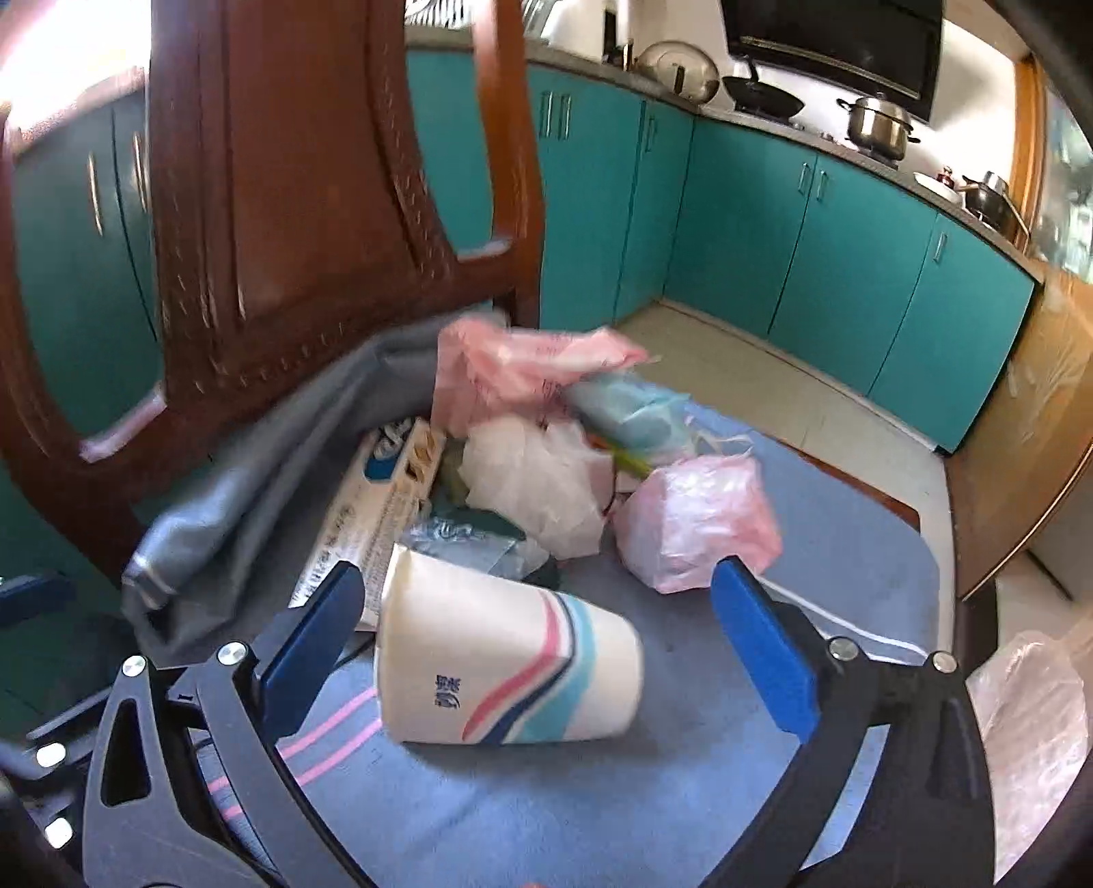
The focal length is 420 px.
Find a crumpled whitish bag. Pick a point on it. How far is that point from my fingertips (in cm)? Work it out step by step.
Where the fingertips would meet: pixel (544, 559), depth ≈ 12.9 cm
Crumpled whitish bag: pixel (533, 485), depth ≈ 18.1 cm
Ahead = object depth - fingertip depth = 18.1 - 12.9 = 5.2 cm
Right of the fingertips ≈ -0.4 cm
Down from the fingertips ≈ -1.9 cm
Total distance = √(ahead² + right² + down²) = √(5.2² + (-0.4)² + (-1.9)²) = 5.6 cm
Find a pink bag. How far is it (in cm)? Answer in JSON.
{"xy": [697, 519], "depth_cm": 17.0}
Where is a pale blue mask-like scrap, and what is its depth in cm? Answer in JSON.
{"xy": [628, 410], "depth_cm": 22.9}
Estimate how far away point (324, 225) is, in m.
0.19
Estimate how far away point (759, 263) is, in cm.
116.9
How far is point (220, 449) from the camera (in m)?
0.18
